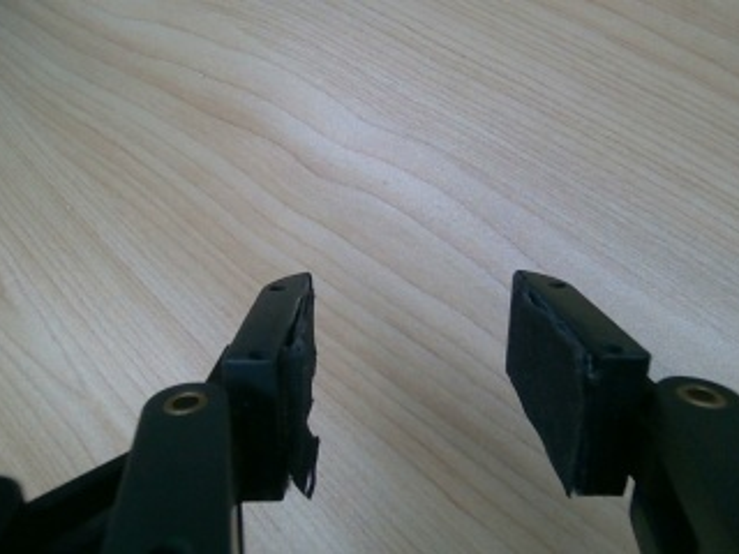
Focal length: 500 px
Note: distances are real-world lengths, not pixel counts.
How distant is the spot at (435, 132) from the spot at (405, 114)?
1.4 cm
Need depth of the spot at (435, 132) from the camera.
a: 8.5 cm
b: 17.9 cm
b
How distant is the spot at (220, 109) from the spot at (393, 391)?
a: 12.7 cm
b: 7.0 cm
a
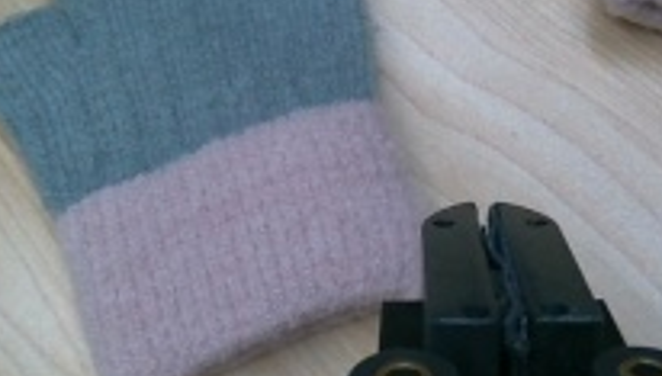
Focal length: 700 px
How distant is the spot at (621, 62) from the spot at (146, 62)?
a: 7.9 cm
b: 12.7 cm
b
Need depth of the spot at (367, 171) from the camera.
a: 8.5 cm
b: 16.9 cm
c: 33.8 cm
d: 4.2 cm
b
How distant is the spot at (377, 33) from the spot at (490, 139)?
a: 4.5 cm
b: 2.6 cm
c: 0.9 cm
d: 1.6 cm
a
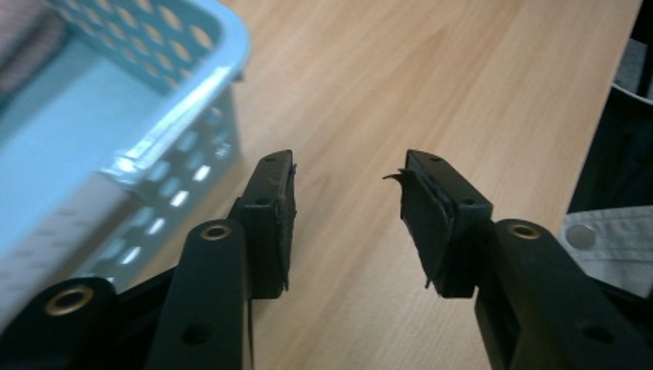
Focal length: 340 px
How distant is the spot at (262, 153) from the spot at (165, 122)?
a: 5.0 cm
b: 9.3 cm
b
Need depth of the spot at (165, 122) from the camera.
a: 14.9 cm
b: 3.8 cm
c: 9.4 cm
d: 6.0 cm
c
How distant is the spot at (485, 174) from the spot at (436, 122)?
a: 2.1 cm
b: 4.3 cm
b
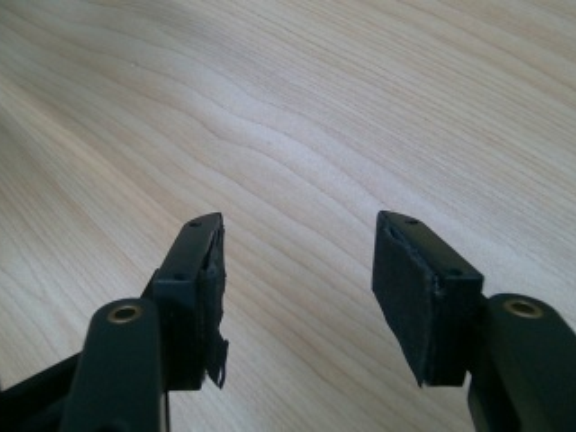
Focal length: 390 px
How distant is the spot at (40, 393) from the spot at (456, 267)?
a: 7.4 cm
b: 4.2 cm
a
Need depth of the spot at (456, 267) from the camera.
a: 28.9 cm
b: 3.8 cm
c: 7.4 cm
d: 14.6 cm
c
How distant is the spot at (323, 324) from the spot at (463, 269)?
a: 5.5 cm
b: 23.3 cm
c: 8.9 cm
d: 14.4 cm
c
